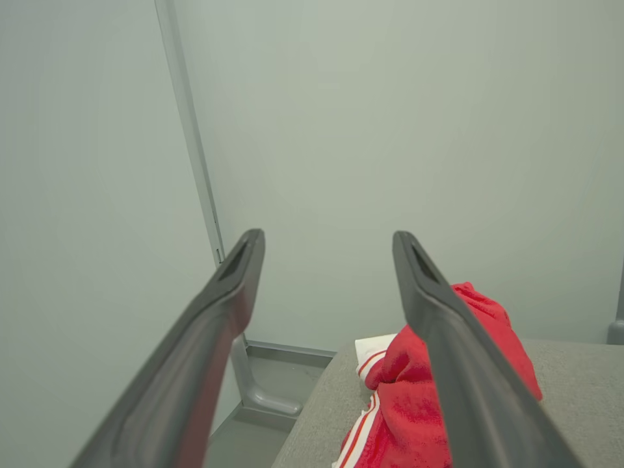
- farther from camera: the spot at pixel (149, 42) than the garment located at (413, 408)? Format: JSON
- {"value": true}
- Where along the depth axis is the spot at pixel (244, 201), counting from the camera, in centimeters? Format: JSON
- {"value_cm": 86.1}
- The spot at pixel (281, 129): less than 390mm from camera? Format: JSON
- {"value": false}
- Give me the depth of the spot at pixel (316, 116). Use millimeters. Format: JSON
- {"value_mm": 718}
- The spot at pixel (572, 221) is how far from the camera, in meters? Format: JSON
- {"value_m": 0.591}
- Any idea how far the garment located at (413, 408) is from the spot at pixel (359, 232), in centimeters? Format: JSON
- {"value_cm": 53.4}
